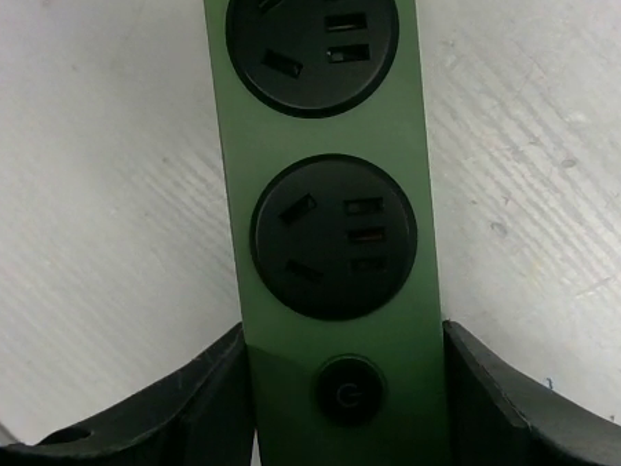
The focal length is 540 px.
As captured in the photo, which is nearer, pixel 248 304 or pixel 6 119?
pixel 248 304

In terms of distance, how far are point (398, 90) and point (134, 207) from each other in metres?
0.084

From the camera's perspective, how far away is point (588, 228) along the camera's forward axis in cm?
13.9

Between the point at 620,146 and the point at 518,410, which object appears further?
the point at 620,146

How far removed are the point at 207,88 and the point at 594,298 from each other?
4.72 inches

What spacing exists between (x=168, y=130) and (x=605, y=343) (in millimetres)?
134

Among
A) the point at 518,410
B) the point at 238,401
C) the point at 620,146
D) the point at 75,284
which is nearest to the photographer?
the point at 518,410

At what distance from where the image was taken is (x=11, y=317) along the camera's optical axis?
168 millimetres

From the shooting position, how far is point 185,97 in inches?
6.10

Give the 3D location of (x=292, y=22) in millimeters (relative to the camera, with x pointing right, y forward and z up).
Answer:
(-3, 115, 43)

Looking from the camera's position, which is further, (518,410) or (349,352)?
(349,352)

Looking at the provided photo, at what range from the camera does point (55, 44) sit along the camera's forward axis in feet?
0.527

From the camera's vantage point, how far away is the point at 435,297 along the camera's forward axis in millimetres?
120

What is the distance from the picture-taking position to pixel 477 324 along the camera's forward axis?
145 mm

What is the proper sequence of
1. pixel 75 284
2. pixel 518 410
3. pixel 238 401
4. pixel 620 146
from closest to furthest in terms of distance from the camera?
pixel 518 410 < pixel 238 401 < pixel 620 146 < pixel 75 284

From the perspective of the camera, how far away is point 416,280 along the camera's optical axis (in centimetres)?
12.0

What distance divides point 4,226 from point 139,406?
103mm

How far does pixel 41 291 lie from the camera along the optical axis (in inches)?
6.52

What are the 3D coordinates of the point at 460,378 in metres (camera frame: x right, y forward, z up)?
(0.033, 0.114, -0.032)

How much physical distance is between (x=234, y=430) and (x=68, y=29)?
0.393 feet

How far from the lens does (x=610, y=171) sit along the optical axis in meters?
0.137

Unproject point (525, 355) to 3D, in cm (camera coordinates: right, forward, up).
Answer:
(5.9, 14.3, -3.4)

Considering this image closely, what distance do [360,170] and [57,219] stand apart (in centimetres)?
9.7
